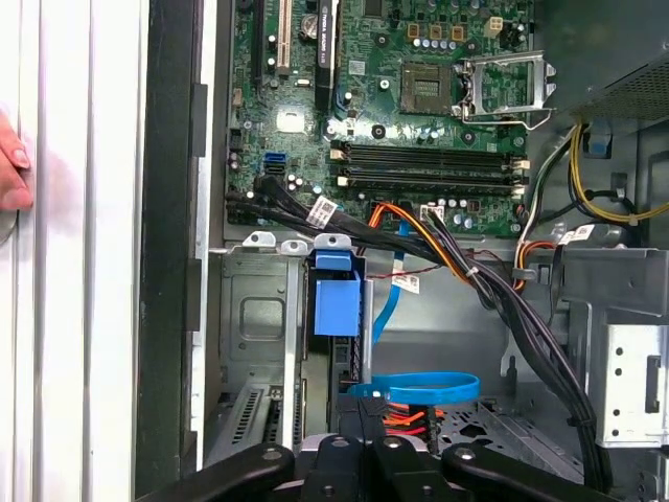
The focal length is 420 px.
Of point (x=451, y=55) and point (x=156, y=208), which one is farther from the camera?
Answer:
Point (x=451, y=55)
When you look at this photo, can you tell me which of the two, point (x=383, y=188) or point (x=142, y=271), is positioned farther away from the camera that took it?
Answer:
Point (x=383, y=188)
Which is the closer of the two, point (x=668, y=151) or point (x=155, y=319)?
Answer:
Point (x=155, y=319)
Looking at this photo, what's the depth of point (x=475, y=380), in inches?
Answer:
8.6 inches
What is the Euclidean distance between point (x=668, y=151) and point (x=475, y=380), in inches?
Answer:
11.0 inches
